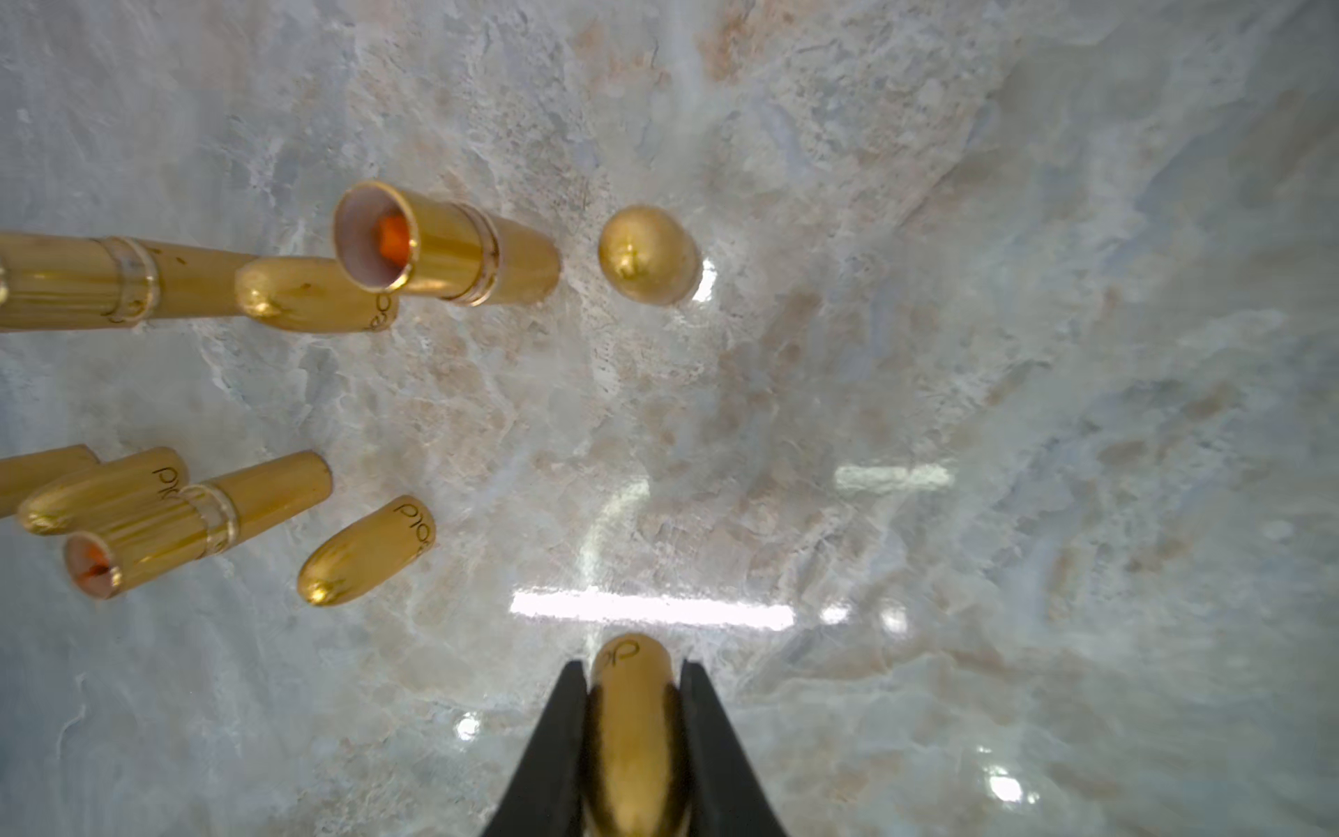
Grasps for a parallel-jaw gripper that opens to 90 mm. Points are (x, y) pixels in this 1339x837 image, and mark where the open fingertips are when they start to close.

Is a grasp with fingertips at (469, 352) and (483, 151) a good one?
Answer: Yes

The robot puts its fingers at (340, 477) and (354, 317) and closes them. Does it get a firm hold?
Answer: No

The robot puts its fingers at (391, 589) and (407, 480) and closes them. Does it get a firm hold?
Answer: Yes

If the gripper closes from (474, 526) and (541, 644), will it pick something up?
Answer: No

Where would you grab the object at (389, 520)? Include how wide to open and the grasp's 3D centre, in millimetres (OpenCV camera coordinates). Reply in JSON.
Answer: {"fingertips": [[359, 478], [429, 591]], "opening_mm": 41, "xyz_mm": [-79, 35, 151]}

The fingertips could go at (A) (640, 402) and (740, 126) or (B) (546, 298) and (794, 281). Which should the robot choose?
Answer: A

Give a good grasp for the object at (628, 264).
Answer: [[627, 340], [698, 181]]

